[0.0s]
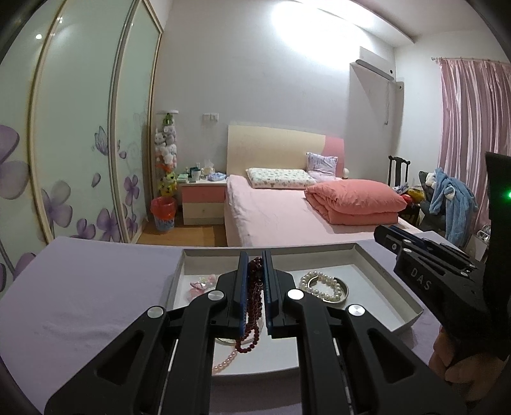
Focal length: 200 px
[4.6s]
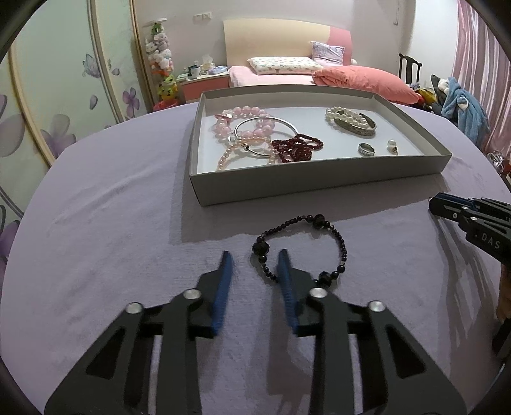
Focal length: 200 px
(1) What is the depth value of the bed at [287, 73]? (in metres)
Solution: 1.45 metres from the camera.
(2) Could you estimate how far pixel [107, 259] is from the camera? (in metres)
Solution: 0.13 metres.
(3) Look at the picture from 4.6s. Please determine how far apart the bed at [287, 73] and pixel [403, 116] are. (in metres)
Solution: My estimate is 1.60 metres.
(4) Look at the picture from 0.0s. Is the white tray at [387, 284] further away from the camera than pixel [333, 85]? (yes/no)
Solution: No.
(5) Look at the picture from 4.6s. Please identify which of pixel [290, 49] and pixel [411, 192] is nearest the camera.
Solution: I'd say pixel [411, 192].
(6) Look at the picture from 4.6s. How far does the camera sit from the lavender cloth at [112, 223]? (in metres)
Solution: Depth: 0.15 metres.
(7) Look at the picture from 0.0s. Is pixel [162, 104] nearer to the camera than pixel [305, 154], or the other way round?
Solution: Pixel [162, 104], it seems.
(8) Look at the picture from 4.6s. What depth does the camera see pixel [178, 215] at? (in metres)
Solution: Roughly 0.15 metres from the viewpoint.
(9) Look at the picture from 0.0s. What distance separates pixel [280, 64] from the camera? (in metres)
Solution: Maybe 1.87 metres.
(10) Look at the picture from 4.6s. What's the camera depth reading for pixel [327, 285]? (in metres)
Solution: Estimated at 0.11 metres.
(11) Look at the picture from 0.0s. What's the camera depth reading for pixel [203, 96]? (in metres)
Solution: About 1.87 metres.
